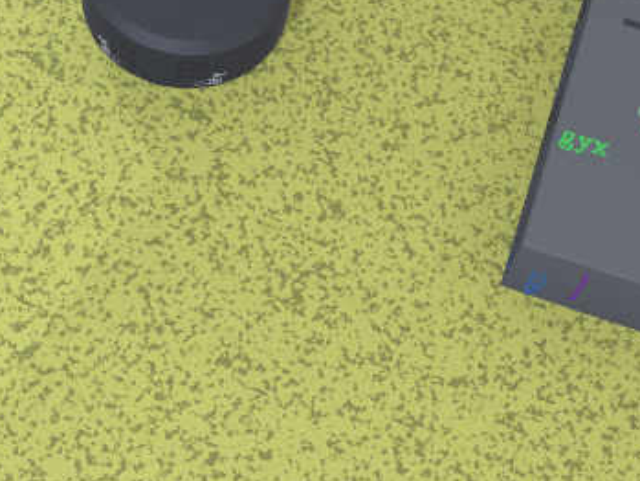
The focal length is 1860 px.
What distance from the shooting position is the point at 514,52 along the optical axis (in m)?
0.768

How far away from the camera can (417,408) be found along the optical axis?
700 mm

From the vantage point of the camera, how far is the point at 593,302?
0.712 m

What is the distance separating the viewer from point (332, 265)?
71.9 centimetres
